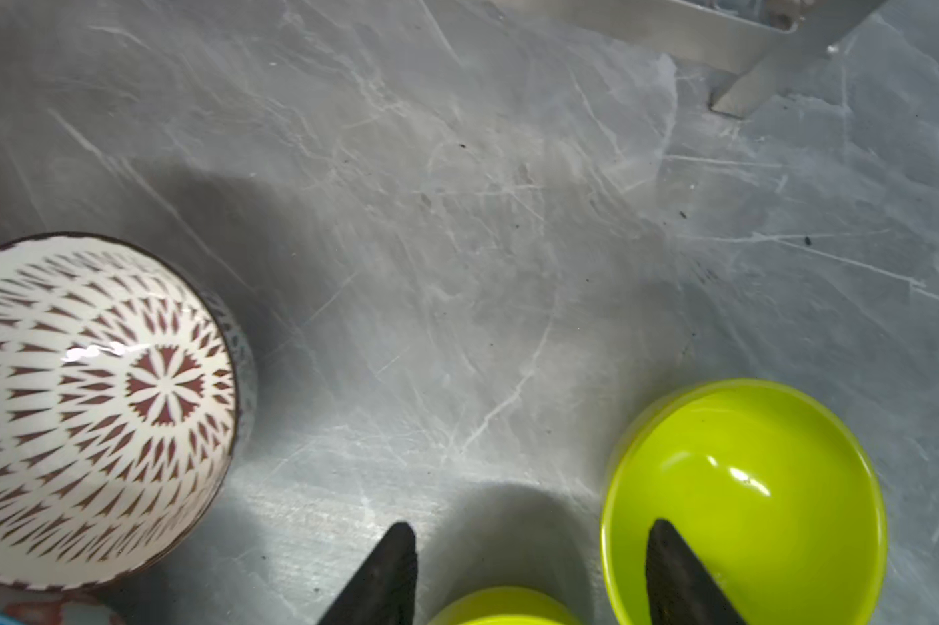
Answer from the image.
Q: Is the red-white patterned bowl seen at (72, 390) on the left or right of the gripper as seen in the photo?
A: Left
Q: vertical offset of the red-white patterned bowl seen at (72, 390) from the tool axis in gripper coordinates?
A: Down by 35 millimeters
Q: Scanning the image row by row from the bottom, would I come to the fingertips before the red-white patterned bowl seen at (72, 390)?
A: Yes
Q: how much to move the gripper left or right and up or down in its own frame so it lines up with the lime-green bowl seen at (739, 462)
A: Right by 101 millimeters / down by 81 millimeters
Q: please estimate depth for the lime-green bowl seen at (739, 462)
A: Approx. 221 millimeters
